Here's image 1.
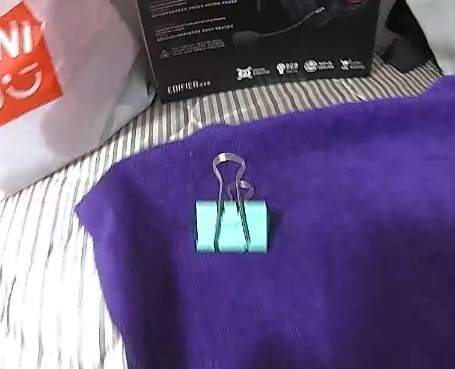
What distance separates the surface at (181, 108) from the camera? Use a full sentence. From where the picture was taken, the surface at (181, 108) is about 34.4 centimetres away.
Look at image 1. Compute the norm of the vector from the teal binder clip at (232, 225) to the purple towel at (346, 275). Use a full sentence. The distance of the teal binder clip at (232, 225) from the purple towel at (346, 275) is about 7.1 centimetres.
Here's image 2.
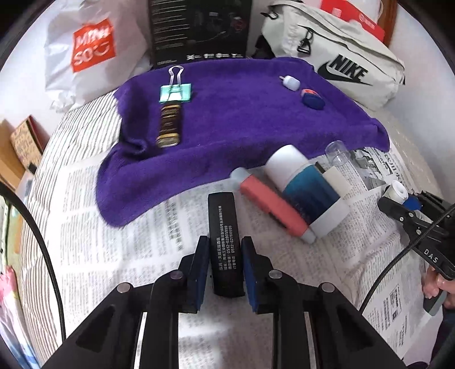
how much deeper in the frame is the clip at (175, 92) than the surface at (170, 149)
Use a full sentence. The additional distance from the camera to the clip at (175, 92), beyond the surface at (170, 149), is 3.4 centimetres.
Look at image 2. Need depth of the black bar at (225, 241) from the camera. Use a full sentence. The estimated depth of the black bar at (225, 241) from the camera is 11.5 centimetres.
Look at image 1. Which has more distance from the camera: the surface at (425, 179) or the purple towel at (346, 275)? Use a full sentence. Of the purple towel at (346, 275) and the surface at (425, 179), the one with the larger depth is the surface at (425, 179).
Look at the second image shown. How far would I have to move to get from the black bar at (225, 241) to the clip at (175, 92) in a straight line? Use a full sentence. The direct distance between the black bar at (225, 241) and the clip at (175, 92) works out to 20.1 centimetres.
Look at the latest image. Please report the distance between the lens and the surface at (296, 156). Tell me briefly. The surface at (296, 156) sits 12.8 centimetres from the camera.
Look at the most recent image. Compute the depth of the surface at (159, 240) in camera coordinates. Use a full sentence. The surface at (159, 240) has a depth from the camera of 12.7 centimetres.
